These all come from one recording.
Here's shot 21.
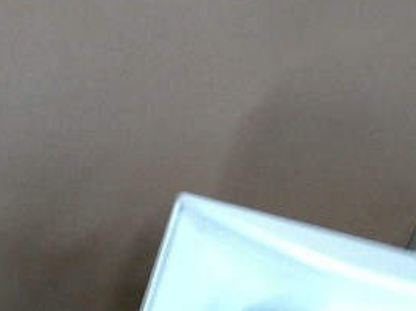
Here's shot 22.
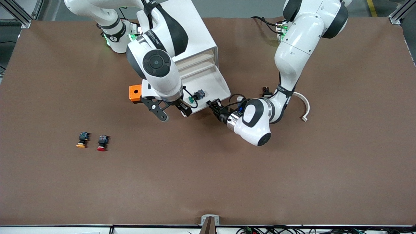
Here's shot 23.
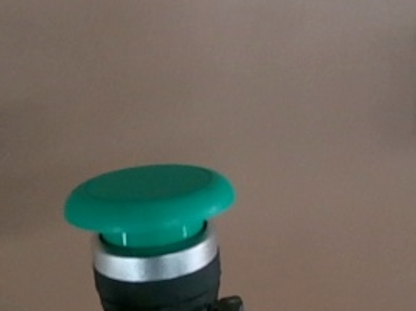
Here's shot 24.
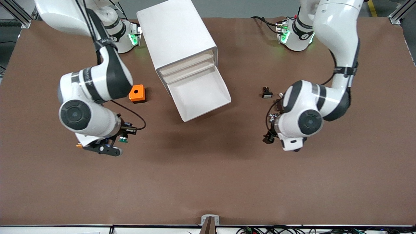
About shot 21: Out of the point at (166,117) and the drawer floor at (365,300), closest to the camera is the drawer floor at (365,300).
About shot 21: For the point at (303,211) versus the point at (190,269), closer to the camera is the point at (190,269).
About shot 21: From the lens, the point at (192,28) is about thirty-eight centimetres away.
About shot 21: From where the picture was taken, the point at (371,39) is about thirty-nine centimetres away.
